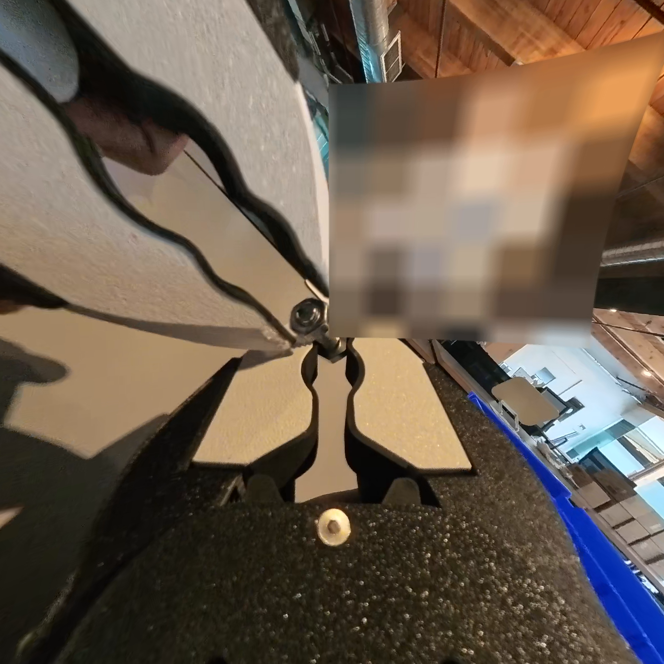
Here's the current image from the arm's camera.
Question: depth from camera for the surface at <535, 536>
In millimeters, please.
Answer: Approximately 51 millimeters.

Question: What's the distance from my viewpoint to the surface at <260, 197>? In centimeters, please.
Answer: Approximately 6.6 centimeters.

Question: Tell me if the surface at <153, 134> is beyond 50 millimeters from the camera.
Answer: Yes.

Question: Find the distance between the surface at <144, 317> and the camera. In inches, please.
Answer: Approximately 2.5 inches.

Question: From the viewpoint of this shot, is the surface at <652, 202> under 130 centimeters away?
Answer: No.

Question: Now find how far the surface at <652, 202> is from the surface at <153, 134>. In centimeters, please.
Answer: Approximately 479.8 centimeters.

